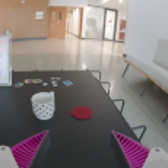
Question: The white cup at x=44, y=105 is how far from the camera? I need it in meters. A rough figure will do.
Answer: roughly 0.44 meters

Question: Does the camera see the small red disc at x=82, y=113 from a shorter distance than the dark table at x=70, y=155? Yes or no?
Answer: no

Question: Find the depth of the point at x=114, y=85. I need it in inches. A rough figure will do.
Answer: roughly 71 inches

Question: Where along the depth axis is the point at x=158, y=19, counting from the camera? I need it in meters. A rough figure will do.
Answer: roughly 2.09 meters

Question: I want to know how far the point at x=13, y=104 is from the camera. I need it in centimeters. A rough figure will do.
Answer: roughly 54 centimeters

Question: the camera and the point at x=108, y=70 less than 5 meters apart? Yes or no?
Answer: yes

